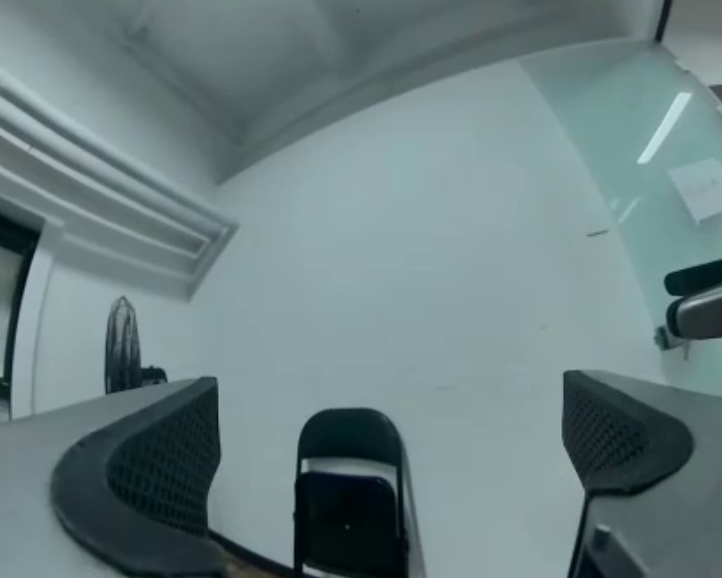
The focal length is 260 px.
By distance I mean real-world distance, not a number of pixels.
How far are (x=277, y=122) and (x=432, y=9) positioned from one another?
1586 mm

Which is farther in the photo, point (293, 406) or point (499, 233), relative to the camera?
point (293, 406)

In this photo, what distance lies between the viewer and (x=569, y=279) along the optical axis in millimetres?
746

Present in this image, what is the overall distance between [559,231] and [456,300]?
455 mm

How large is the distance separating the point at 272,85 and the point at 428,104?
1.534 m

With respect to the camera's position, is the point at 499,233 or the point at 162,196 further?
the point at 162,196

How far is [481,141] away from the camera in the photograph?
994mm

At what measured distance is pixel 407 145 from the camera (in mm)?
1181

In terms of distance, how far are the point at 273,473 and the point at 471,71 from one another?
229.8cm

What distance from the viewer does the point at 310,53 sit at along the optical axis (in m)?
1.635

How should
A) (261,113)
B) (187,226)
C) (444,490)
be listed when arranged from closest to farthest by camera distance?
(444,490) < (187,226) < (261,113)

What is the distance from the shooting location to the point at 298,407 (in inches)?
45.71

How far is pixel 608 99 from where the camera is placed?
710 millimetres

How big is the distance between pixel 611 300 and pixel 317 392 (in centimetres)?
116.8

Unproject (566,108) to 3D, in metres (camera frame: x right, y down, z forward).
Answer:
(0.906, -0.790, 0.812)

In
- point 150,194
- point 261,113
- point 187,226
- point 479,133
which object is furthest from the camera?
point 261,113

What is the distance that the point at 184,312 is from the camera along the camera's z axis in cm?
172.8

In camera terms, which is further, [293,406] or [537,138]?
[293,406]

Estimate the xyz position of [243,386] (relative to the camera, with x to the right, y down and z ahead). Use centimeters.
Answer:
(-61.5, 51.8, 135.4)

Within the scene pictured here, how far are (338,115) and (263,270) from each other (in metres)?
1.234

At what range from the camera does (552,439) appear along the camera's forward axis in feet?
2.232

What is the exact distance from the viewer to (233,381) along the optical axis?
1.404m

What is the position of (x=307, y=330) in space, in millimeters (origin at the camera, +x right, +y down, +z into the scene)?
(-245, 190, 1226)
